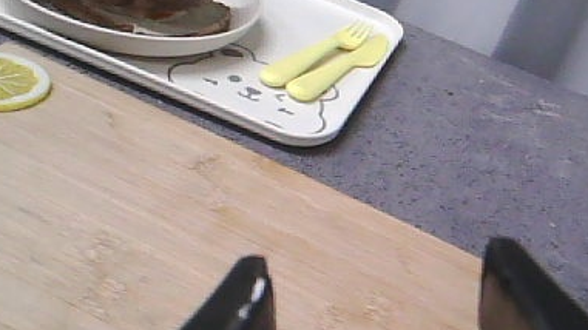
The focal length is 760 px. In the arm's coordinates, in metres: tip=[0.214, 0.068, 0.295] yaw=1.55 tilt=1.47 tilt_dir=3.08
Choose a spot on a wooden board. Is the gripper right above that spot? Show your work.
Wooden board: at (59, 230)
Going straight down, the gripper lands: below the picture
Offset right in the picture ≈ -0.103 m
Offset up in the picture ≈ 0.191 m
Picture right, in the arm's axes = (cos(yaw), sin(yaw)) = (cos(1.55), sin(1.55)) = (0.021, 1.000)
Picture up, in the arm's axes = (-sin(yaw), cos(yaw)) = (-1.000, 0.021)
Move = offset right * picture right + offset up * picture up = -0.103 * (0.021, 1.000) + 0.191 * (-1.000, 0.021) = (-0.193, -0.099) m
Goal = tip + move = (0.214, 0.068) + (-0.193, -0.099) = (0.021, -0.031) m
Distance to move = sqrt((-0.193)^2 + (-0.099)^2) = 0.217 m
Lined up (within 0.02 m)? 0.217 >= 0.02, so no
